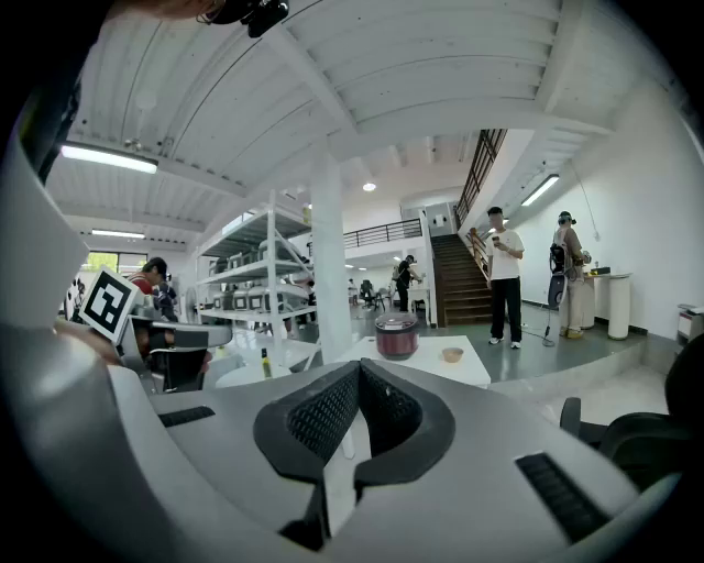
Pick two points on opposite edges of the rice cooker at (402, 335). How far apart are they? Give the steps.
Actual span ≈ 23.5 cm
Endpoints: (375, 335), (418, 335)
Span in the image = 418 − 375 = 43 px
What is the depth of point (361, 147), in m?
1.522
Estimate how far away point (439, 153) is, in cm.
548.1
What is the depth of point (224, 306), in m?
1.818
